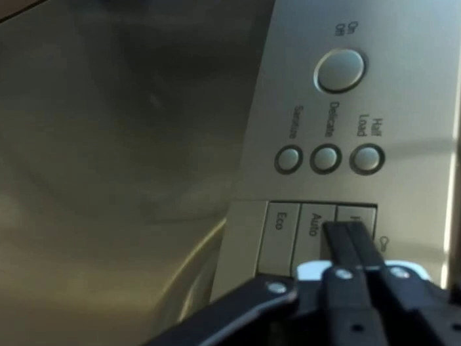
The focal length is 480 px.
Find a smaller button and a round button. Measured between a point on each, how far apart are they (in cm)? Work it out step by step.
Smaller button: at (326, 153), depth: about 19.4 cm
Round button: at (338, 73), depth: about 20.5 cm
Offset across the image: about 3.6 cm
Depth offset = 20.5 - 19.4 = 1.1 cm
Total distance = sqrt(offset across the image^2 + depth offset^2) = sqrt(3.6^2 + 1.1^2) = 3.8 cm
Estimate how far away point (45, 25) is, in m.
0.439
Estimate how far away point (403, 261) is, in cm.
16.7
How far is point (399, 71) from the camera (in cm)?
19.3
